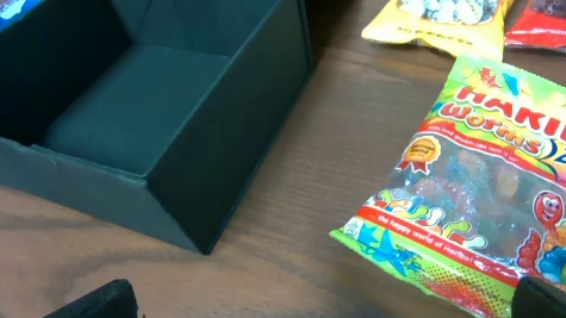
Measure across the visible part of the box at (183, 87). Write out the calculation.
Physical size ≈ 21.2 cm
Opposite edges: (9, 27), (281, 122)
Size in pixels = √((281 - 9)² + (122 - 27)²) = 288 px
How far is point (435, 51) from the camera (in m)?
0.33
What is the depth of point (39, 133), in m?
0.32
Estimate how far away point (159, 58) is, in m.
0.36
